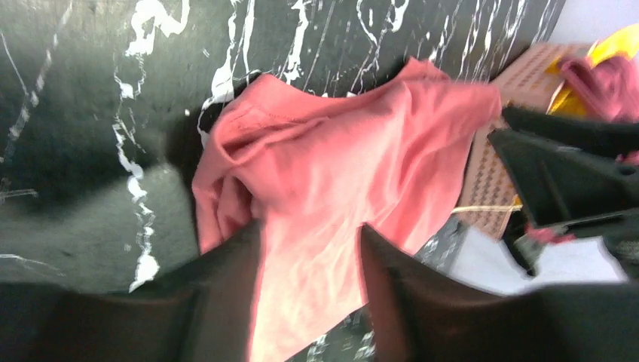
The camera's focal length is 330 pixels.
The cloth at (x=320, y=165) lies ahead of the gripper tips, along the gripper axis, by 1.9 in.
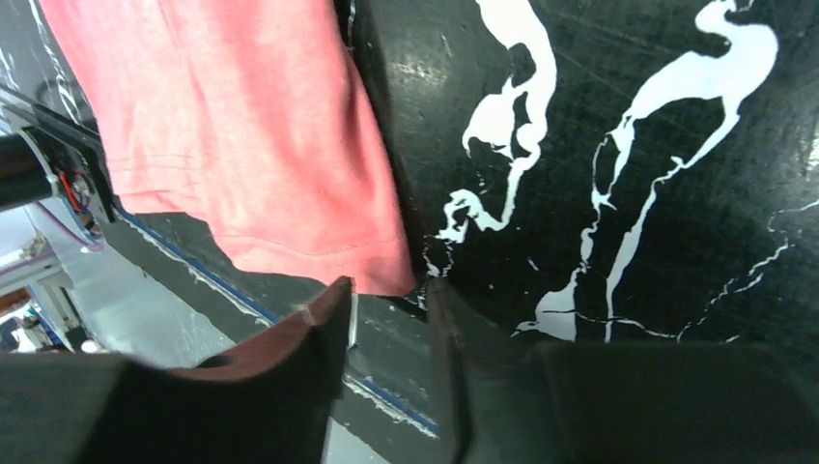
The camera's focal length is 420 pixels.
The salmon-red cloth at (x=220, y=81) lies ahead of the gripper tips, along the gripper axis, by 2.1 in.
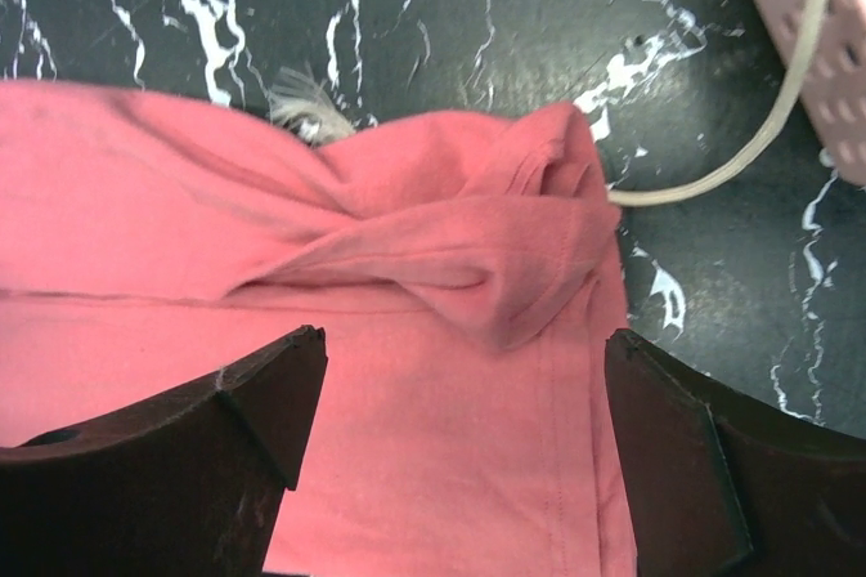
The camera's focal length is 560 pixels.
The salmon cloth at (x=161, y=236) lies ahead of the gripper tips, along the gripper axis, by 3.4 in.
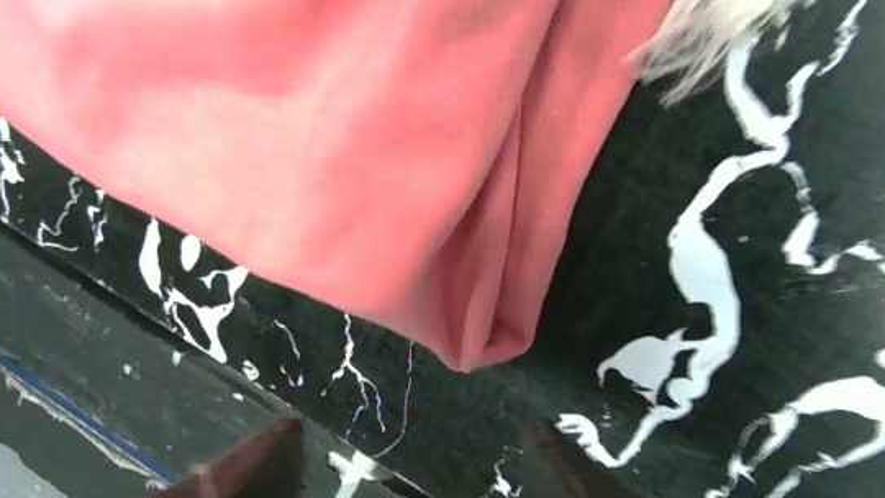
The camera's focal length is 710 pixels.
The salmon-red cloth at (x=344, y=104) lies ahead of the gripper tips, along the gripper axis, by 1.6 in.
